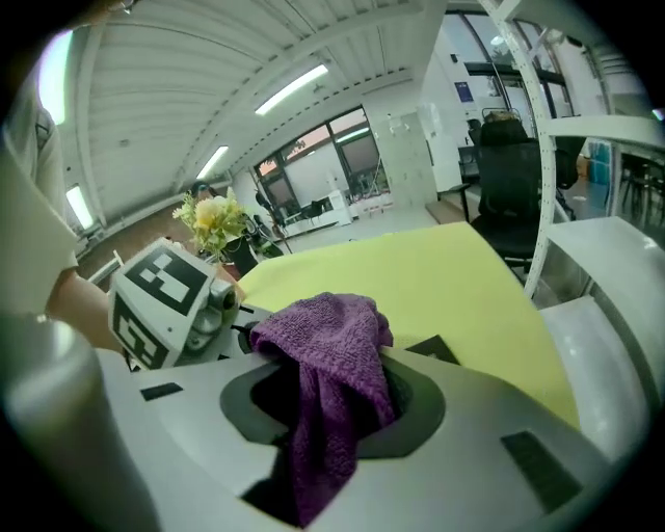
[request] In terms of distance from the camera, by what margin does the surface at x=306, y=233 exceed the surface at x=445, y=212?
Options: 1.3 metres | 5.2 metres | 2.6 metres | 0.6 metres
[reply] 2.6 metres
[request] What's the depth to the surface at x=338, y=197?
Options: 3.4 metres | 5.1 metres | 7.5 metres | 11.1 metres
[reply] 3.4 metres
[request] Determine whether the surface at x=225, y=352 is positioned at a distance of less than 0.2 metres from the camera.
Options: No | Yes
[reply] Yes
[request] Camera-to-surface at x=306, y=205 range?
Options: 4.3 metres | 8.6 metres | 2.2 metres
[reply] 4.3 metres
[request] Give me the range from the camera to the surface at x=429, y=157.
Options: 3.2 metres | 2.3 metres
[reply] 2.3 metres
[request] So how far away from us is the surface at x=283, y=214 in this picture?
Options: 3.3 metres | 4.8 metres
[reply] 4.8 metres
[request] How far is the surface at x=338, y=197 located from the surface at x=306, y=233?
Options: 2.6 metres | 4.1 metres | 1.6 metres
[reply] 1.6 metres
